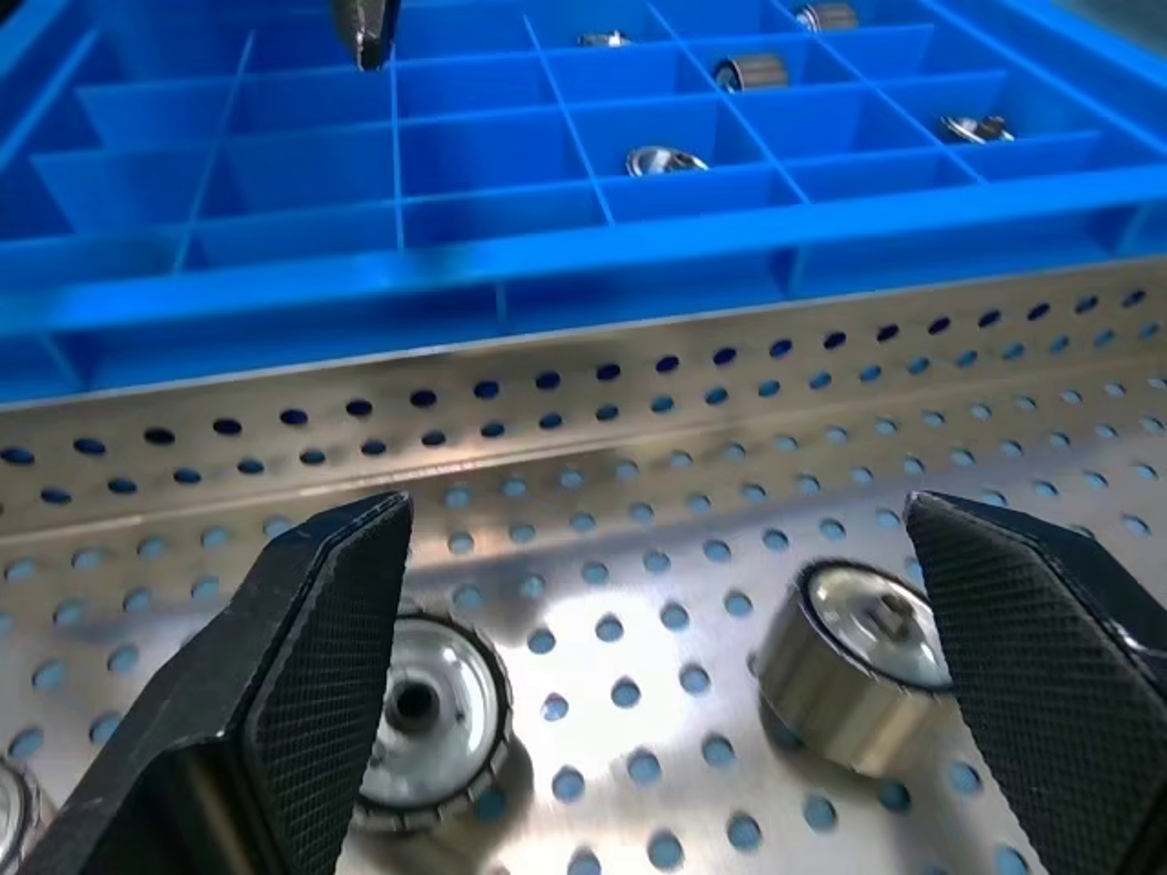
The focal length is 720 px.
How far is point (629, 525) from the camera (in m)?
0.179
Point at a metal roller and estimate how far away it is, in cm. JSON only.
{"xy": [852, 669], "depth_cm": 12.2}
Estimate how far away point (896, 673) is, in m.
0.120
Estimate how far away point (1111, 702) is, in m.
0.063
